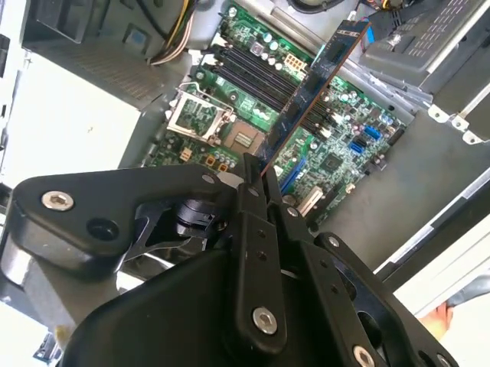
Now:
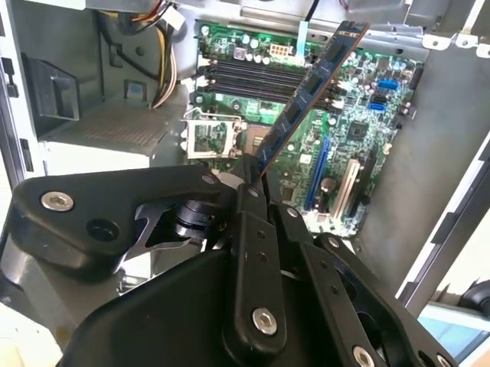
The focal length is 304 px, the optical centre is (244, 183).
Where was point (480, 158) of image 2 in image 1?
[431, 225]
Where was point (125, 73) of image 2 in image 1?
[134, 17]
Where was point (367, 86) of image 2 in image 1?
[355, 127]
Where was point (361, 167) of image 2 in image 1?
[323, 196]
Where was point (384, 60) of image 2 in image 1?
[377, 110]
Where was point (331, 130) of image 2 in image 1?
[309, 153]
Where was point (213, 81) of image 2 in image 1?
[221, 64]
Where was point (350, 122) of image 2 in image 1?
[328, 153]
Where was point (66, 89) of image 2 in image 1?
[79, 5]
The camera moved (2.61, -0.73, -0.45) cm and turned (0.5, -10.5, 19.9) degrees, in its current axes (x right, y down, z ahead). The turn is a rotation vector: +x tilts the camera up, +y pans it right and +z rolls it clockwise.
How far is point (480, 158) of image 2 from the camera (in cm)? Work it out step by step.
Match in image 1: (431, 225)
Lens distortion: small
Corrected for the turn = (431, 225) rotated by (-0.5, 10.5, -19.9) degrees = (522, 147)
Disparity in x = 522 - 480 = 42 px
Pixels from centre = 522 - 244 = 278 px
Depth = (focal length * move right - pixels from centre * move ahead) / disparity = (304 * 2.61 - 278 * (-0.45)) / 42 = (793.44 - (-125.1)) / 42 = 918.54 / 42 = 21.9 cm
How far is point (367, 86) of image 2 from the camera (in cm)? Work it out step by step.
Match in image 1: (355, 127)
Lens distortion: small
Corrected for the turn = (355, 127) rotated by (-0.5, 10.5, -19.9) degrees = (393, 78)
Disparity in x = 393 - 367 = 26 px
Pixels from centre = 393 - 244 = 149 px
Depth = (focal length * move right - pixels from centre * move ahead) / disparity = (304 * 2.61 - 149 * (-0.45)) / 26 = (793.44 - (-67.05)) / 26 = 860.49 / 26 = 33.1 cm
